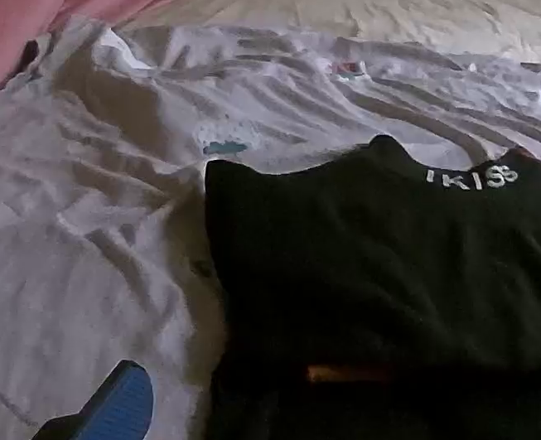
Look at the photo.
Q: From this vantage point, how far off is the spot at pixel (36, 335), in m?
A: 0.270 metres
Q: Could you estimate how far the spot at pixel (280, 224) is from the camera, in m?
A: 0.310 metres
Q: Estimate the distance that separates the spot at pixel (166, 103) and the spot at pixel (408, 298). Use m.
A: 0.301 metres
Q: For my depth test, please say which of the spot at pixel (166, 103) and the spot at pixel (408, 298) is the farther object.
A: The spot at pixel (166, 103)
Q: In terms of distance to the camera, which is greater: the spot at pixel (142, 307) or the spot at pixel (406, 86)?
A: The spot at pixel (406, 86)
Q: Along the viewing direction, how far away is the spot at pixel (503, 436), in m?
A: 0.213 metres
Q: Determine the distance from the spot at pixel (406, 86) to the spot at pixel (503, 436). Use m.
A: 0.457 metres
